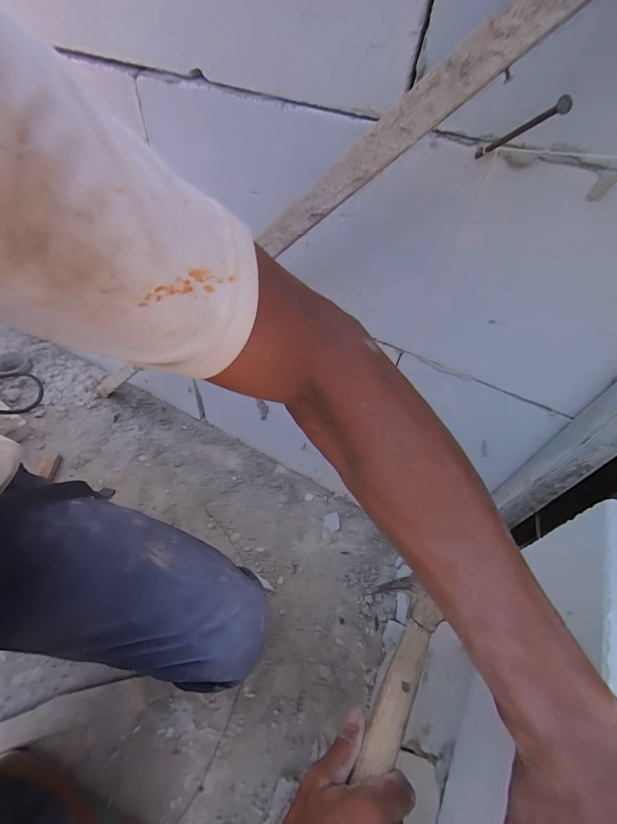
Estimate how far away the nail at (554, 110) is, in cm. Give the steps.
Edge pixels: (475, 159), (572, 98)
True size ~ 7.5 cm
Size in the image = sqrt((572 - 475)**2 + (159 - 98)**2) = 115 px
Focal length ~ 340 px
Distance = focal length * true size / size in the image = 340 * 7.5 / 115 = 22.2 cm
